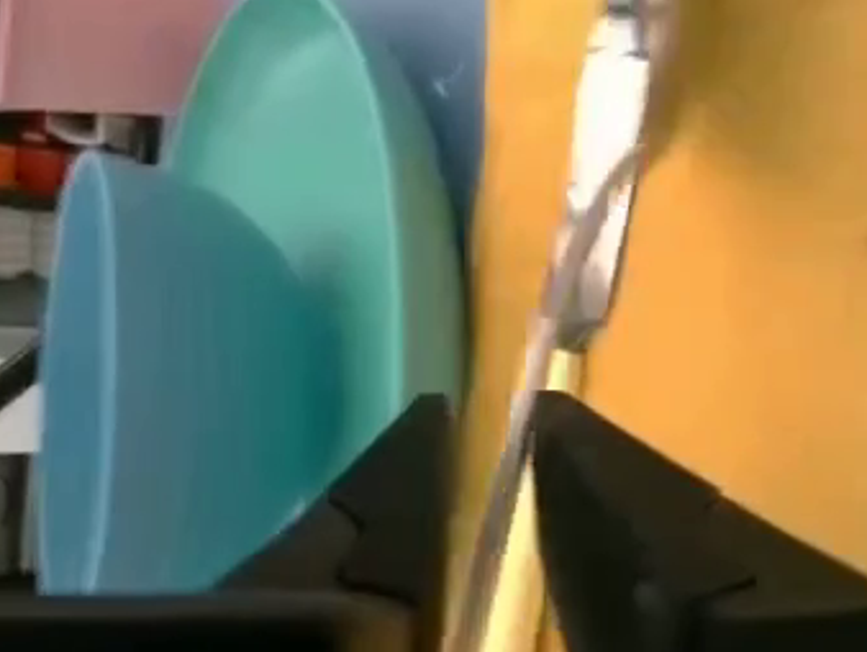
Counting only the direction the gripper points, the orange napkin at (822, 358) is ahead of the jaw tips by 1.2 cm.
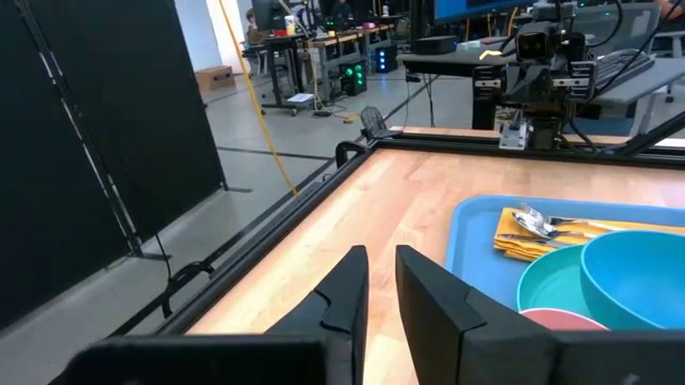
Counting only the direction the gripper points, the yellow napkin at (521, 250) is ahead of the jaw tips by 30.6 cm.
